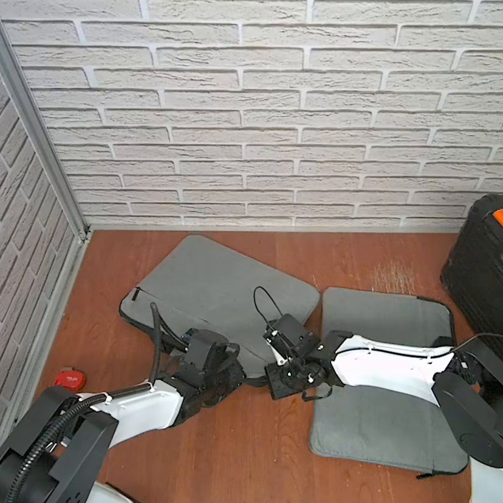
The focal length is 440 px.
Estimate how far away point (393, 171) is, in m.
1.132
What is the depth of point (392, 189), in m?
1.179
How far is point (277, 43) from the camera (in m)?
0.880
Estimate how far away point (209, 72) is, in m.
0.932
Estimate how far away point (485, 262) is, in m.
0.901
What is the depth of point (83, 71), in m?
0.930
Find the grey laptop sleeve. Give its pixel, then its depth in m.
(407, 432), 0.846 m
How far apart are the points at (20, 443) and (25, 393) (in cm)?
59.0
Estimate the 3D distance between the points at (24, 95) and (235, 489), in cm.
91.4
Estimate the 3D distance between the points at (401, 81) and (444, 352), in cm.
65.4
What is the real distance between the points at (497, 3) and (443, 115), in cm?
23.6
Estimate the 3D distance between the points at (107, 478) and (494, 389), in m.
0.686
